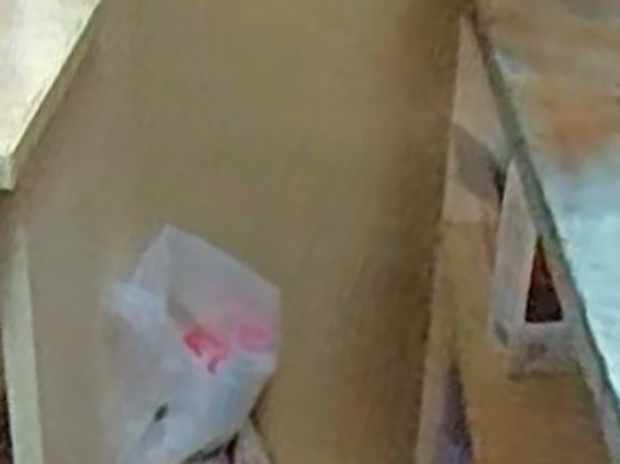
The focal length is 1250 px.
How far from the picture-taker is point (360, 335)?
1302 millimetres

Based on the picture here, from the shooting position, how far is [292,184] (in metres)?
1.259

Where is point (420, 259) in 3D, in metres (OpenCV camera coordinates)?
(0.104, 0.026, 1.206)

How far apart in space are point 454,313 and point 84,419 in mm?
373

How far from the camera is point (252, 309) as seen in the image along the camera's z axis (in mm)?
1202

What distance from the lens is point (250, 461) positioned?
1288 millimetres

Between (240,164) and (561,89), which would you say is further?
(240,164)

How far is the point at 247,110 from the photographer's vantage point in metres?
1.259

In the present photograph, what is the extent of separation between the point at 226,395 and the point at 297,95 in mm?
300

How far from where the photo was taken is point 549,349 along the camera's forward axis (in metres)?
1.023

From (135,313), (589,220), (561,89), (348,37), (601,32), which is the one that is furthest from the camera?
(348,37)

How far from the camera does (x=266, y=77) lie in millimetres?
1240

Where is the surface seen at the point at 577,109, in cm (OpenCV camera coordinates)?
(13.3, -6.2, 64.8)

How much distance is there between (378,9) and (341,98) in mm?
101

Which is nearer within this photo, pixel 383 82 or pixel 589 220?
pixel 589 220

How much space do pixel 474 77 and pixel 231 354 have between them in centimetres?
34.2

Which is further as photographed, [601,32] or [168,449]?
[168,449]

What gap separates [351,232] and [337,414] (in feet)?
0.819

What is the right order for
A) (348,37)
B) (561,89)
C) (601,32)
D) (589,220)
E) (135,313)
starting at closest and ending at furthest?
(589,220) → (561,89) → (601,32) → (135,313) → (348,37)

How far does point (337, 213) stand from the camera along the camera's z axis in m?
1.247

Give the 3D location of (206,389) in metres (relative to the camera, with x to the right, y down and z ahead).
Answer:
(-0.096, 0.147, 1.160)

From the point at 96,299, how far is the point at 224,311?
20.7cm

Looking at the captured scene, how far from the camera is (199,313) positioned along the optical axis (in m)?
1.205
